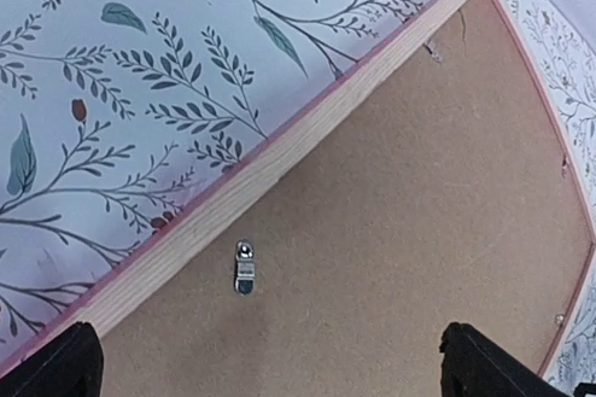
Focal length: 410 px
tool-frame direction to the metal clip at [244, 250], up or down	Down.
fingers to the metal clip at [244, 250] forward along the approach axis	0.075 m.
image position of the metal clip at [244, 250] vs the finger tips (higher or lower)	Higher.
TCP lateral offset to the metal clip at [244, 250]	Left: 0.011 m.
